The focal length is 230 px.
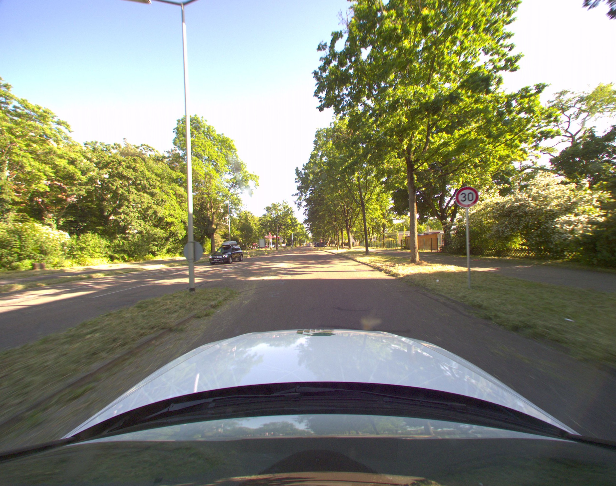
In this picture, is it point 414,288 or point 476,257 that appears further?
point 476,257

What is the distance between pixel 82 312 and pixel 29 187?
99.6 feet

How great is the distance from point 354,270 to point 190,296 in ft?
27.1

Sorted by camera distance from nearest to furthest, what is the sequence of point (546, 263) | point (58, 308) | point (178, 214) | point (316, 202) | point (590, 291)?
point (590, 291) → point (58, 308) → point (546, 263) → point (178, 214) → point (316, 202)

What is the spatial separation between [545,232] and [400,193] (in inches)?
538

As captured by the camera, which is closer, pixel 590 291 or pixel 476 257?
pixel 590 291

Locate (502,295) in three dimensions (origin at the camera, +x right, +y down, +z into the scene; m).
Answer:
(4.52, 1.27, 5.48)

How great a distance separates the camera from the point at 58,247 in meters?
19.9

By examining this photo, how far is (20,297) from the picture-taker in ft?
27.0

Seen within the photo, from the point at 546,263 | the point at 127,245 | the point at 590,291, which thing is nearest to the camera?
the point at 590,291

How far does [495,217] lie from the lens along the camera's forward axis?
13.5 meters

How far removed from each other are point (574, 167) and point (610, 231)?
20117 millimetres

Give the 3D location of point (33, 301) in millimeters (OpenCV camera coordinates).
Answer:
(-8875, 1897, 7341)

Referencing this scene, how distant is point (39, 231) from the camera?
703 inches

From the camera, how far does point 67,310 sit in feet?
19.4

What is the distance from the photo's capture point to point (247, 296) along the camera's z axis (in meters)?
6.74

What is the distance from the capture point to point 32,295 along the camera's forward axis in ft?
28.2

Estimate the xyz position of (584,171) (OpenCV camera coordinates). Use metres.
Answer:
(23.97, -6.09, 20.28)

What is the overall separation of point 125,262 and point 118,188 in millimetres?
7610

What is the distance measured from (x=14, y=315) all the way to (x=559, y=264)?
18.6 metres

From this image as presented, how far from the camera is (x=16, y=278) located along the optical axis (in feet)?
43.4

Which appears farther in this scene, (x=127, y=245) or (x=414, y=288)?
(x=127, y=245)

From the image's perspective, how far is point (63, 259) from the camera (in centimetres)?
1976
